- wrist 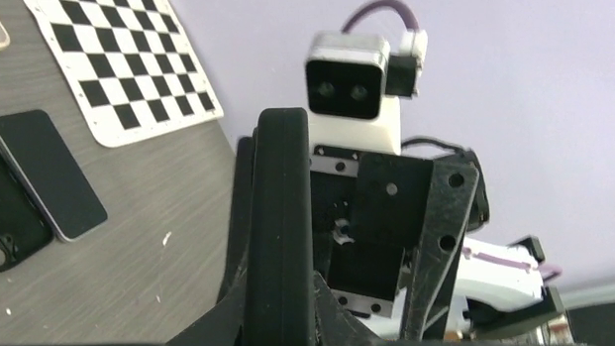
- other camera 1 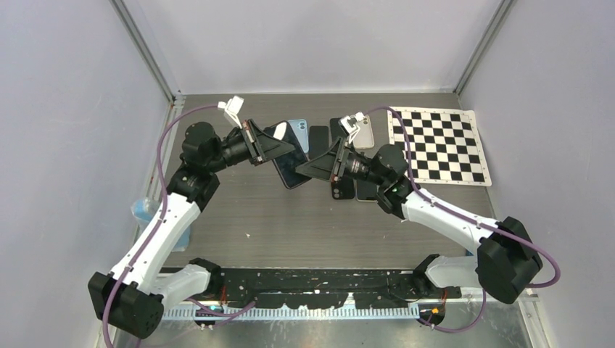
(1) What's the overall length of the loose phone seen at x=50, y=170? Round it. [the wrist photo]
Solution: 14 cm
